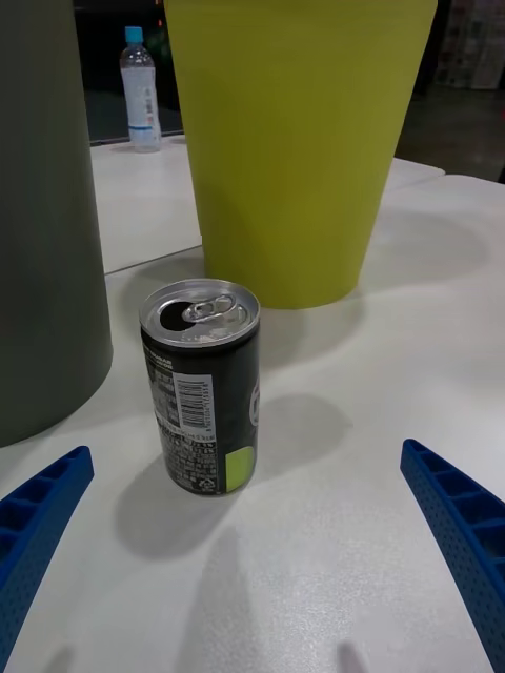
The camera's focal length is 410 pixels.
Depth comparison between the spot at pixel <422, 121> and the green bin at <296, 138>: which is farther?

The spot at pixel <422, 121>

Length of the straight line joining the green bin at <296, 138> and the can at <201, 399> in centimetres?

19.7 cm

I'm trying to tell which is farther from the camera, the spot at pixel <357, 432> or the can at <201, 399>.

The spot at pixel <357, 432>

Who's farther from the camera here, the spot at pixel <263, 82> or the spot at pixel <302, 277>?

The spot at pixel <302, 277>

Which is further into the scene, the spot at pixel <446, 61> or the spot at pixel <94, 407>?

The spot at pixel <446, 61>

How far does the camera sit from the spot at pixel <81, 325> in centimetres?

24.9 cm

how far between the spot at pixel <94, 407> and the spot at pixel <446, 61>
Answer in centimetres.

647.1 cm

